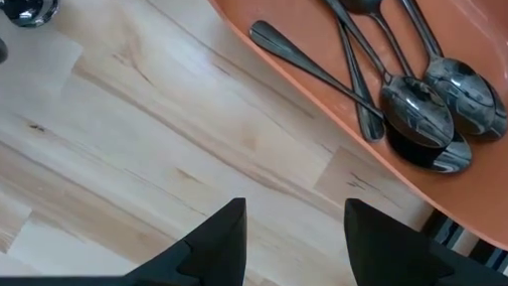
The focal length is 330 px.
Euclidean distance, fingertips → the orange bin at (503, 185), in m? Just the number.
0.201

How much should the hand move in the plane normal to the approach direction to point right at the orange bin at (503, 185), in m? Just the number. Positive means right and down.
[0.159, 0.044]

